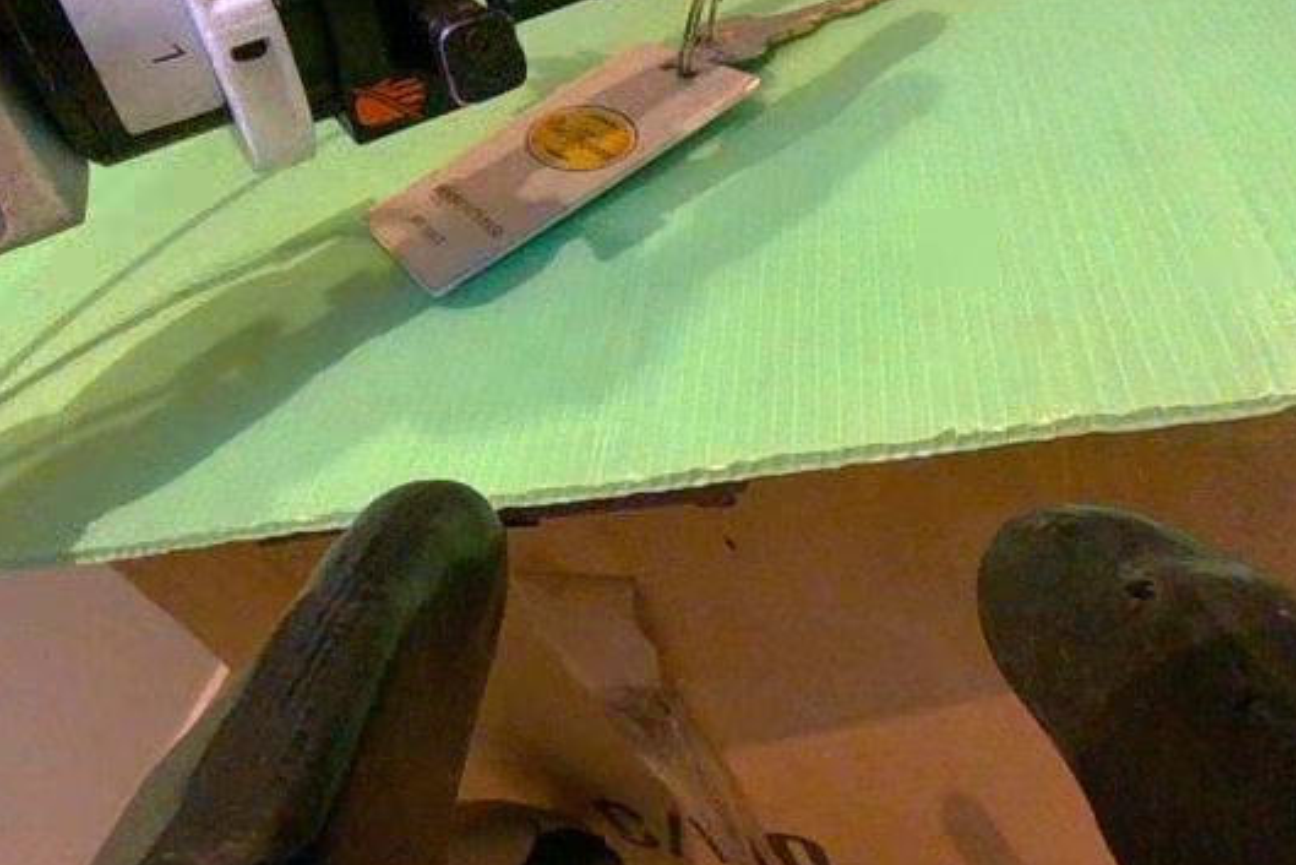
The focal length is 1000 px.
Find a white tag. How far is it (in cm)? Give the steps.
Location: (557, 162)
Edge pixels: (396, 259), (682, 78)
Size in pixels = √((682 − 396)² + (259 − 78)²) = 338 px
Physical size ≈ 7.8 cm
Depth = focal length × physical size / size in pixels = 1000 × 7.8 / 338 = 23.1 cm
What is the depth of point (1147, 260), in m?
0.148
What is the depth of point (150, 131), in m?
0.152
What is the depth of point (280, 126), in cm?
15.2
